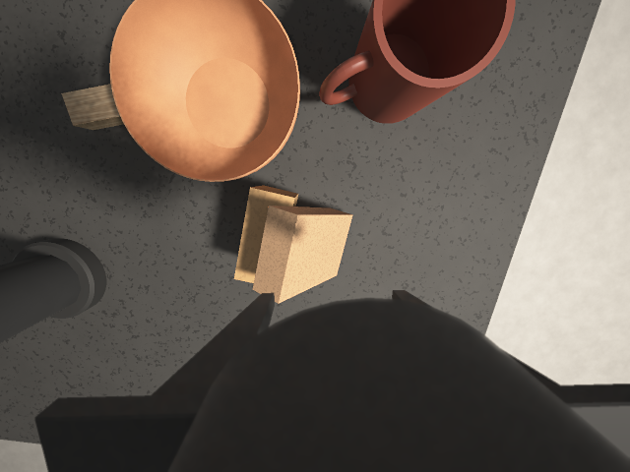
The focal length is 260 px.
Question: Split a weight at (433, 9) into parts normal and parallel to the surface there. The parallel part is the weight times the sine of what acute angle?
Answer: 90°

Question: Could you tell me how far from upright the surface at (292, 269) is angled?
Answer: 31°

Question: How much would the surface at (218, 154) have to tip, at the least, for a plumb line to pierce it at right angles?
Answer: 36°

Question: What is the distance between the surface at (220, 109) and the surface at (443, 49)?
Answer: 21 cm

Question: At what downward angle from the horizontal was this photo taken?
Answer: 77°

